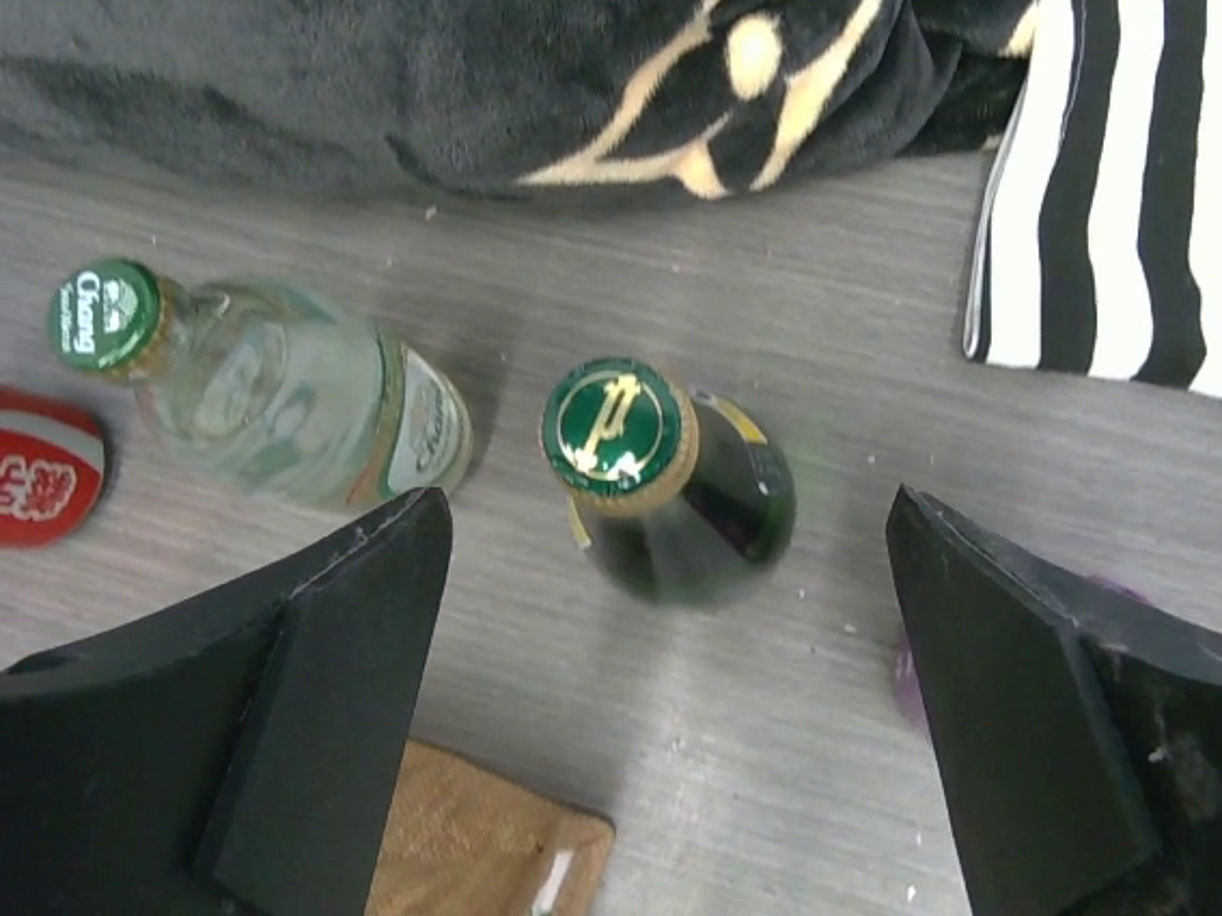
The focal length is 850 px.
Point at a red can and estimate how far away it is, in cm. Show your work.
Location: (50, 440)
Edge pixels: (52, 399), (52, 539)
Size in pixels = 539 − 399 = 140 px
Actual size ≈ 5.7 cm
Distance = focal length × actual size / size in pixels = 850 × 5.7 / 140 = 34.6 cm
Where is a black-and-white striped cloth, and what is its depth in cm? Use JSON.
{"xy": [1179, 227], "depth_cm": 32.4}
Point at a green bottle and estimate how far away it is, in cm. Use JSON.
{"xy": [712, 522], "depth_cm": 19.7}
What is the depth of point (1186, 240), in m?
0.32
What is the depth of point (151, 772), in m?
0.07
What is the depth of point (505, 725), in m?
0.32
